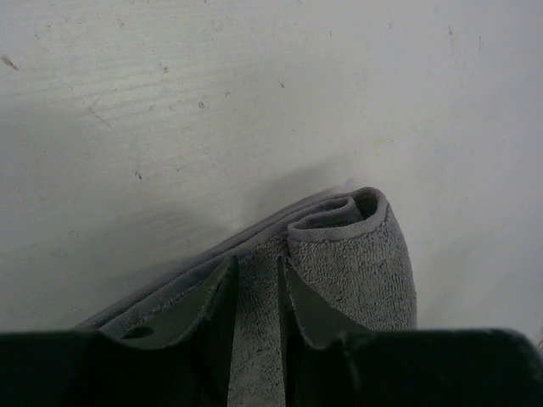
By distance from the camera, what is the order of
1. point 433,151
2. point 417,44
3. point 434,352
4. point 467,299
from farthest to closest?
point 467,299 → point 433,151 → point 417,44 → point 434,352

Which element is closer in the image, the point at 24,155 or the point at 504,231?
the point at 24,155

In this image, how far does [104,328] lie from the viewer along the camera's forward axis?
135mm

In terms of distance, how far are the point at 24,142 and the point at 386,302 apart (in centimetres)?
17.5

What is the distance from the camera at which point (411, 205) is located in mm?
243

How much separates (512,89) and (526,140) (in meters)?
0.067

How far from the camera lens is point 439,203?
0.263m

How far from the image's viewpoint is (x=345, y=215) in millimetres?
171

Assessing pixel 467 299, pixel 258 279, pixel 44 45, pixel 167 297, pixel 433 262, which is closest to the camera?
pixel 44 45

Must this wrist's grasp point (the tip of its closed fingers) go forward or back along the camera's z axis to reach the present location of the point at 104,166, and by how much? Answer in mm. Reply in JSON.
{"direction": "back", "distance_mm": 21}

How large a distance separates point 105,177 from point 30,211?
0.089 ft

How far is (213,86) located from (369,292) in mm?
127

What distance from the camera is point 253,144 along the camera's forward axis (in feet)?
0.530

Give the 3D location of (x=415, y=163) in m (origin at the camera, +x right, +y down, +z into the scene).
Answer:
(0.099, -0.031, 0.236)

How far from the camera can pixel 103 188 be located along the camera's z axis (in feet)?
0.420

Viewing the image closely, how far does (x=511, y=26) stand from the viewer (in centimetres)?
28.0

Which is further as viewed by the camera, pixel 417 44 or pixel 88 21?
pixel 417 44

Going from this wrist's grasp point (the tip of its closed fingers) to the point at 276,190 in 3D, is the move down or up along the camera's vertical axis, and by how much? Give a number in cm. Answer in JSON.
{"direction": "up", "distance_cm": 3.3}

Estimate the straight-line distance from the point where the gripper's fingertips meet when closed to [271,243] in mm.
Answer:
24

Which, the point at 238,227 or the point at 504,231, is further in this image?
the point at 504,231

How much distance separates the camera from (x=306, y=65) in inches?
6.73

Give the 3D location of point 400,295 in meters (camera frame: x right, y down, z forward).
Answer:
(0.067, 0.048, 0.178)

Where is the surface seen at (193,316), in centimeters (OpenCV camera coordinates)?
(-2.1, 2.8, 8.3)

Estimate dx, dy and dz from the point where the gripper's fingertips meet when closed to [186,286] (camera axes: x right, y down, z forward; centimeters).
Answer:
(-3.3, 1.2, 0.2)

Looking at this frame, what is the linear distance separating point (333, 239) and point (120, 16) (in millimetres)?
130

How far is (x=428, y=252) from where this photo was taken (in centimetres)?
26.5

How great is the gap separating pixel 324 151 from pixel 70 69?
124 millimetres
